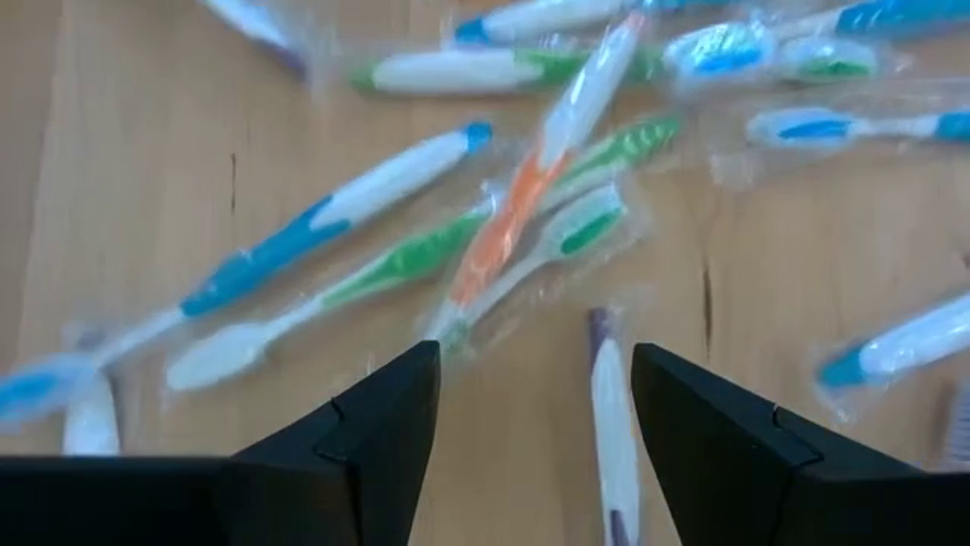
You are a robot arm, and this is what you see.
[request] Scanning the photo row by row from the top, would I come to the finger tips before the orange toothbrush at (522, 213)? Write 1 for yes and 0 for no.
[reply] 0.
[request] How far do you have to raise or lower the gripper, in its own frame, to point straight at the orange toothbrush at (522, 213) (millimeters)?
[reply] Shift 21mm up.
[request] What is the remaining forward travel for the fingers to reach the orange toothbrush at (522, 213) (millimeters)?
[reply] Something like 57mm.
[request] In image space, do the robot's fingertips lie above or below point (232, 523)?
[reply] The robot's fingertips appear above point (232, 523) in the image.
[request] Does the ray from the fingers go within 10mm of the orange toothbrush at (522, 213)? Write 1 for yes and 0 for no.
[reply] 0
